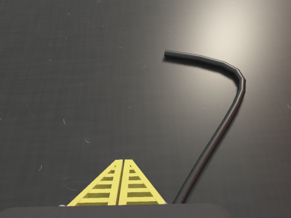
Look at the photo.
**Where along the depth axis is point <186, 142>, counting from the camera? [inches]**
around 8.8 inches

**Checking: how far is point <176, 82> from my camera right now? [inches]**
around 10.2 inches

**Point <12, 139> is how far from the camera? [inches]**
around 9.1 inches

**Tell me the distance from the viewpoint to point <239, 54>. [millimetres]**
around 278 millimetres

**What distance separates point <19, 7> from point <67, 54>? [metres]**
around 0.115 metres

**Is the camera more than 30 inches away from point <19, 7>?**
nope

